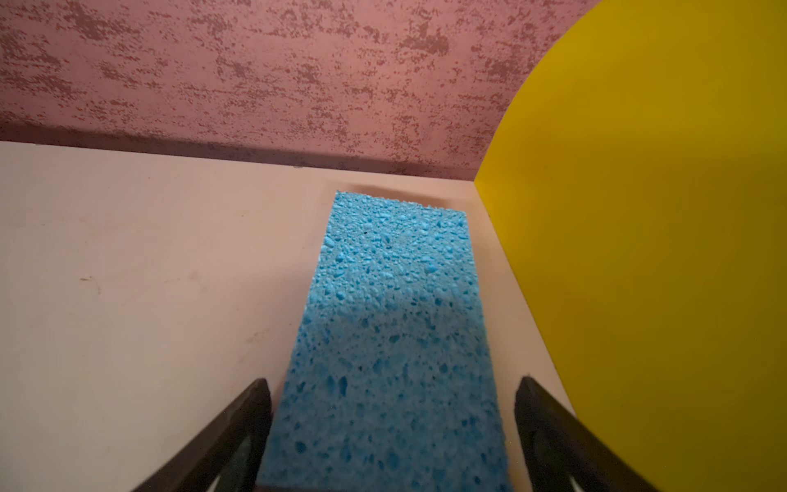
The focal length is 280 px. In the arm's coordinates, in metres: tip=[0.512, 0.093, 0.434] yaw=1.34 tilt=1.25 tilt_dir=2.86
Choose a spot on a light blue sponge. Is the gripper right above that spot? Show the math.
Light blue sponge: pixel (386, 419)
Where the gripper would land: (385, 397)
Error right in the picture ≈ 0.000 m
Error up in the picture ≈ -0.008 m
Picture right, in the arm's axes = (cos(yaw), sin(yaw)) = (cos(1.34), sin(1.34)) = (0.229, 0.973)
Picture up, in the arm's axes = (-sin(yaw), cos(yaw)) = (-0.973, 0.229)
Move = error right × picture right + error up × picture up = 0.000 × (0.229, 0.973) + (-0.008) × (-0.973, 0.229) = (0.008, -0.002) m
New position = tip + move = (0.512, 0.093) + (0.008, -0.002) = (0.520, 0.091) m
Length of the move = √(0.008² + (-0.002)²) = 0.008 m
Lined up (within 0.02 m)? 0.008 < 0.02, so yes
